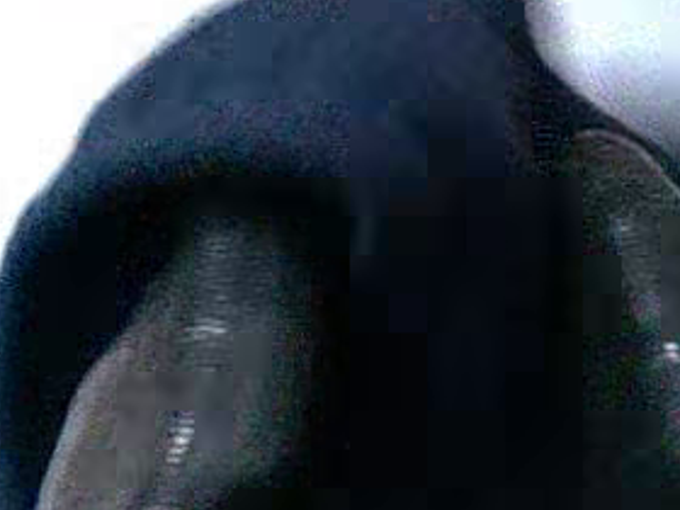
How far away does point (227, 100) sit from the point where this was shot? 7.4 centimeters
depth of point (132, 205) 7.4 centimeters
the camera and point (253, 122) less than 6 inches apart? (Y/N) Y
